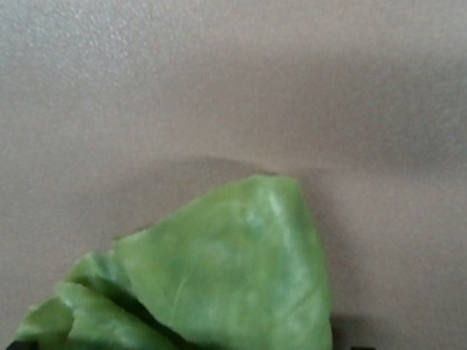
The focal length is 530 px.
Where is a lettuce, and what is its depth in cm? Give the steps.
Location: (186, 335)
Edges: (18, 334), (330, 334)
Apparent span = 330 - 18 = 312 px
Real span ≈ 8.7 cm
Depth = focal length * real span / apparent span = 530 * 8.7 / 312 = 14.8 cm
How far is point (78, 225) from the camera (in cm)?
15.4
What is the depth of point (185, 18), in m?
0.14
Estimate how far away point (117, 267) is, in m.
0.14
